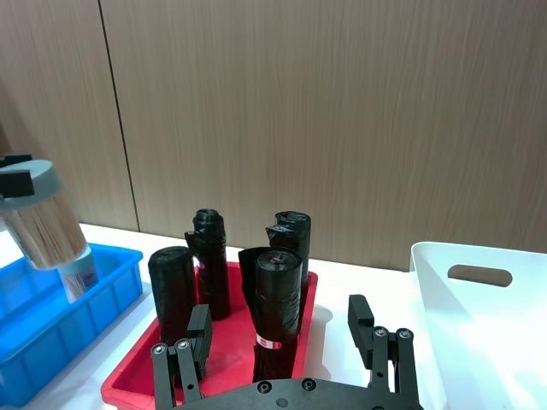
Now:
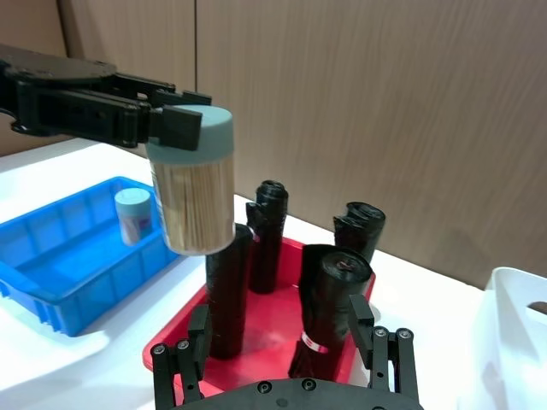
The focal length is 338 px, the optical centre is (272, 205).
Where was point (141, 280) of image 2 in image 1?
[93, 334]
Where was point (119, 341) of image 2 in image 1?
[76, 398]
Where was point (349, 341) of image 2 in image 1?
[301, 333]
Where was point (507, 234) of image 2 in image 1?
[421, 218]
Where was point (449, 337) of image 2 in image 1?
[395, 319]
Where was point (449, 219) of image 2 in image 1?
[373, 217]
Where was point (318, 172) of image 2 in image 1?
[252, 200]
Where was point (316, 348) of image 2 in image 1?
[271, 345]
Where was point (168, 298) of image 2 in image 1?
[124, 345]
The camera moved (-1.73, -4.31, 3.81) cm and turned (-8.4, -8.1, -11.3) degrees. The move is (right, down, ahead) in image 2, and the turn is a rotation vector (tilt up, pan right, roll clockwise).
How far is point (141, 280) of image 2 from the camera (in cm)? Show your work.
In image 1: (93, 334)
Lens distortion: small
Corrected for the turn = (93, 334) rotated by (8.4, 8.1, 11.3) degrees = (140, 245)
Shift in y = 245 - 280 = -35 px
Pixels from centre = 245 - 205 = 40 px
Depth = (focal length · move down - pixels from centre · move ahead) / shift = (338 · (-4.31) - 40 · 3.81) / (-35) = (-1456.78 - 152.4) / (-35) = -1609.18 / (-35) = 46.0 cm
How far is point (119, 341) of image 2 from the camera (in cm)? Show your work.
In image 1: (76, 398)
Lens distortion: small
Corrected for the turn = (76, 398) rotated by (8.4, 8.1, 11.3) degrees = (120, 295)
Shift in y = 295 - 341 = -46 px
Pixels from centre = 295 - 205 = 90 px
Depth = (focal length · move down - pixels from centre · move ahead) / shift = (338 · (-4.31) - 90 · 3.81) / (-46) = (-1456.78 - 342.9) / (-46) = -1799.68 / (-46) = 39.1 cm
